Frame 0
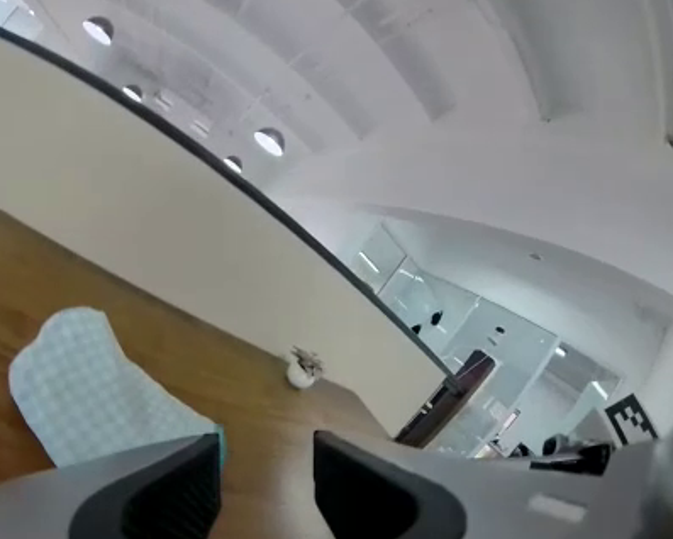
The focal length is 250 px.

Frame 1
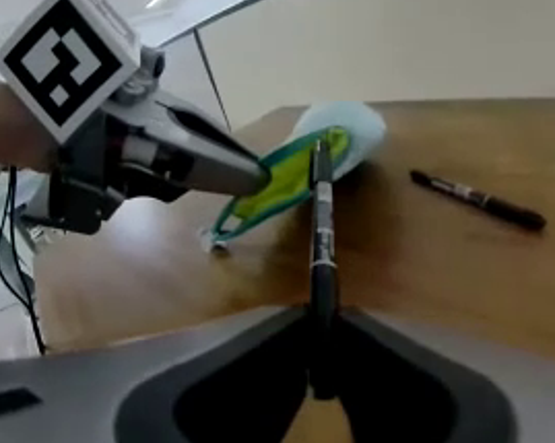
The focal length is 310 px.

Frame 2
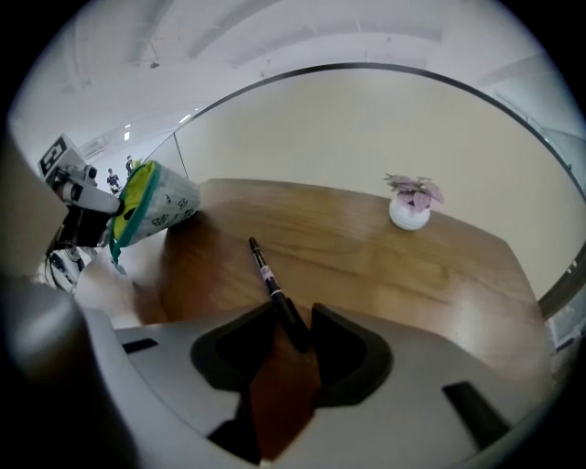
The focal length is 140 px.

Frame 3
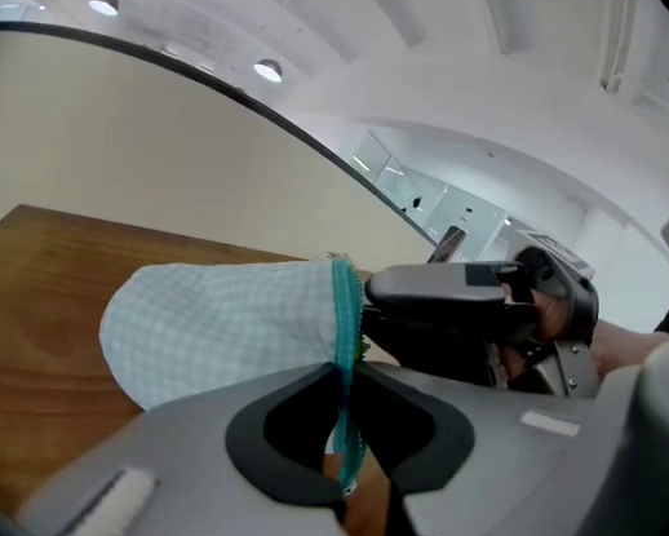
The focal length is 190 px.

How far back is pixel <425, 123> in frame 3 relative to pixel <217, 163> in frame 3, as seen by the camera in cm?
159
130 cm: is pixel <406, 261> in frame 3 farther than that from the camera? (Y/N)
N
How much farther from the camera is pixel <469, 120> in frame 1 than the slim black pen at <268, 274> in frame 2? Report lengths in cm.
22
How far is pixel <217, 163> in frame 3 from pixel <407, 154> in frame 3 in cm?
427
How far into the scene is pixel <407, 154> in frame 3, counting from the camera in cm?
353
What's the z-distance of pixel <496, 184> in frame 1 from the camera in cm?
24
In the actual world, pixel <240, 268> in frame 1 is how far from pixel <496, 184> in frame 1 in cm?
24
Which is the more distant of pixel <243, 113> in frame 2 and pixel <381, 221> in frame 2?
pixel <243, 113> in frame 2
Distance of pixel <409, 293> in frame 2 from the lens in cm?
11
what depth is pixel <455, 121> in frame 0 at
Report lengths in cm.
310
